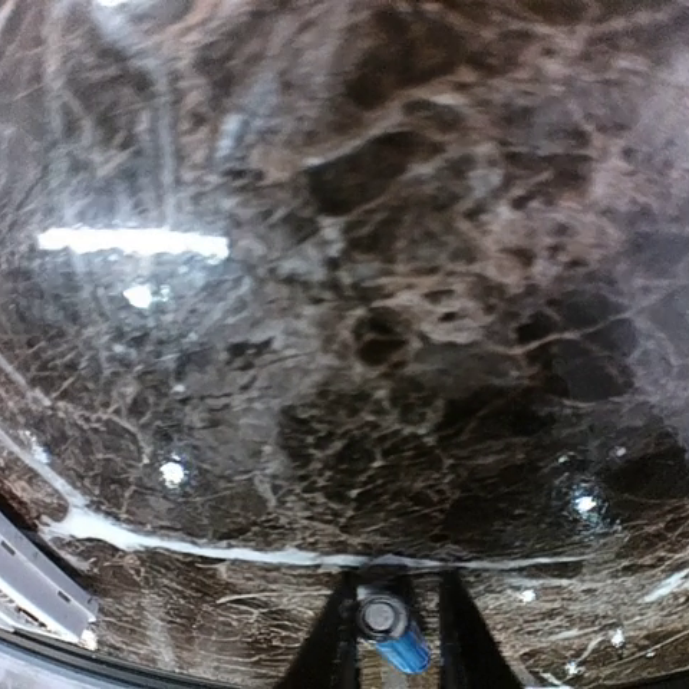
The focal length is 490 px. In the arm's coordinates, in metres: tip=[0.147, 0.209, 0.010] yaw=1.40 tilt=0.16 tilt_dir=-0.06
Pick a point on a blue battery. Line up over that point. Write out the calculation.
Blue battery: at (386, 623)
Going straight down, the gripper lands at: (399, 589)
Gap right in the image ≈ -0.002 m
Gap up in the image ≈ 0.011 m, after correcting for the viewing angle (in raw pixels, the point is below the landing spot)
Image right, in the arm's axes = (cos(yaw), sin(yaw)) = (cos(1.40), sin(1.40)) = (0.170, 0.985)
Image up, in the arm's axes = (-sin(yaw), cos(yaw)) = (-0.985, 0.170)
Move = gap right × image right + gap up × image up = -0.002 × (0.170, 0.985) + 0.011 × (-0.985, 0.170) = (-0.011, 0.000) m
New position = tip + move = (0.147, 0.209) + (-0.011, 0.000) = (0.136, 0.209) m
Length of the move = √((-0.011)² + 0.000²) = 0.011 m
Lined up to begin with (within 0.02 m)? 0.011 < 0.02, so yes
